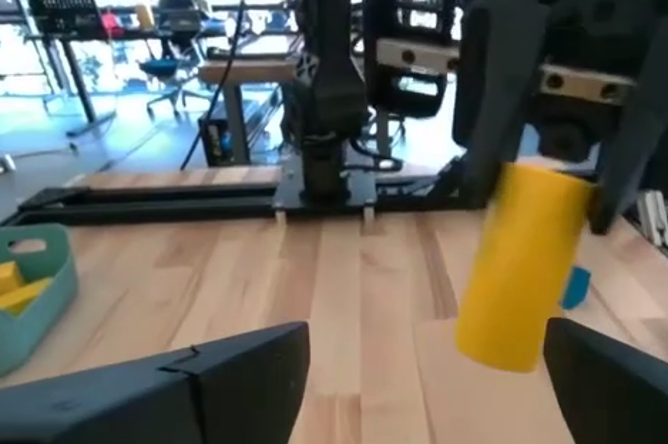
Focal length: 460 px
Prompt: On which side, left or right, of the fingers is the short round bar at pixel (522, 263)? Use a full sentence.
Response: The side of the gripper that the short round bar at pixel (522, 263) is on is the right.

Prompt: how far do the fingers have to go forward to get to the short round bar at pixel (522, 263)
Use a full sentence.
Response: Moving straight along its axis, the tool tip reaches the level of the short round bar at pixel (522, 263) after 2.8 centimetres.

